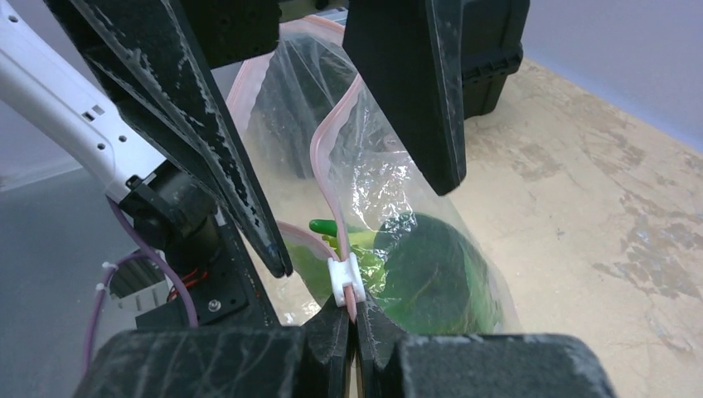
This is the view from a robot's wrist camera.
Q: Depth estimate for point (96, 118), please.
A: Estimated at 312 mm.
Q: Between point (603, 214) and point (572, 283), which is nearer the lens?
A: It's point (572, 283).
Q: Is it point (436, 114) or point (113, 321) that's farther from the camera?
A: Point (113, 321) is further.
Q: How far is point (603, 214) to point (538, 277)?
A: 158 mm
